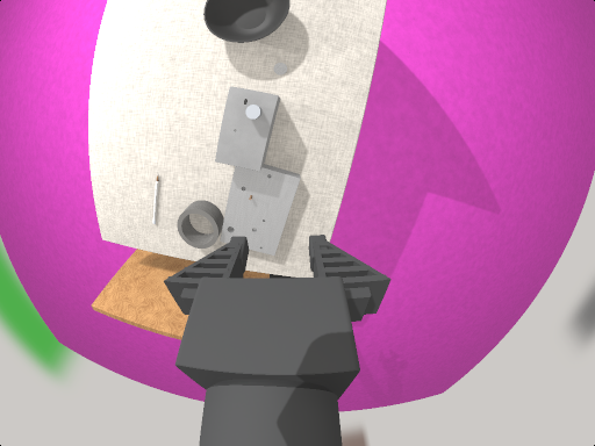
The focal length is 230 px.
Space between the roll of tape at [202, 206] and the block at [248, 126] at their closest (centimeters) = 11.6
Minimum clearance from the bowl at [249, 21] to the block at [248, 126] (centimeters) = 8.4
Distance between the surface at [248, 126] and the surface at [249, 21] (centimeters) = 22.9
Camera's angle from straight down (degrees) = 27
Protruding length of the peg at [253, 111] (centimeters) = 2.3
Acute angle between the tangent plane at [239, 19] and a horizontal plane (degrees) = 1
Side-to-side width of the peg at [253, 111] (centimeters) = 2.3
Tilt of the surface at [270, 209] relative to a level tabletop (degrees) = 0
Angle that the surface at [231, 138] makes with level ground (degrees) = 0
